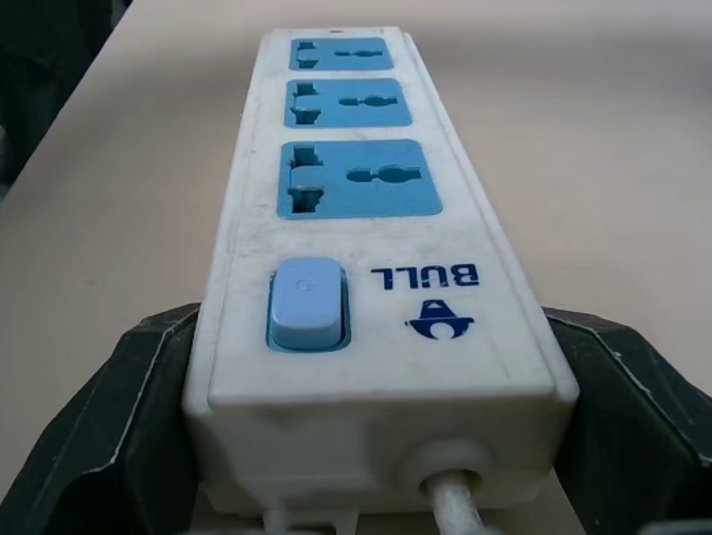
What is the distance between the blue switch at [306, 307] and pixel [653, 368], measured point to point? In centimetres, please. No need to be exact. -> Approximately 4 cm
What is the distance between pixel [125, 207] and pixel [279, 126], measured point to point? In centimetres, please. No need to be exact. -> Approximately 7 cm
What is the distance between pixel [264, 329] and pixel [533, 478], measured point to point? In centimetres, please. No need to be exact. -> Approximately 5 cm
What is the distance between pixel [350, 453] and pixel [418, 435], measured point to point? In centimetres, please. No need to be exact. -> Approximately 1 cm
